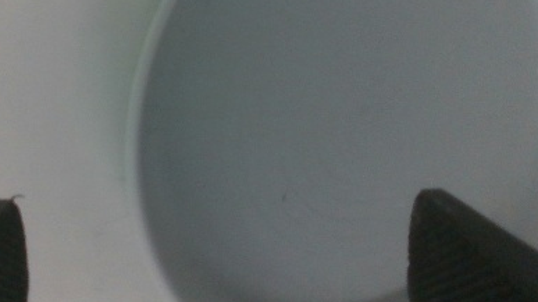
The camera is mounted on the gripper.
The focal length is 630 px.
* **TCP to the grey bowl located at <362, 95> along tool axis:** 110 millimeters.
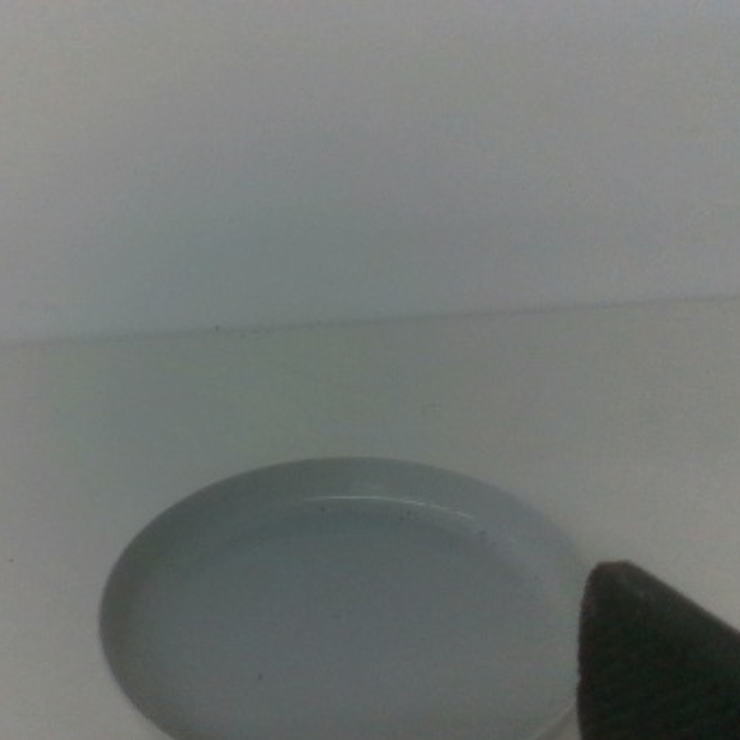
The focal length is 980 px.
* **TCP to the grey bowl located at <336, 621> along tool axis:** 214 millimeters.
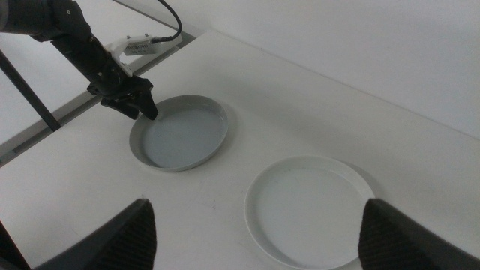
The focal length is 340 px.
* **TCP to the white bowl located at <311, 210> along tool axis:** 327 millimeters.
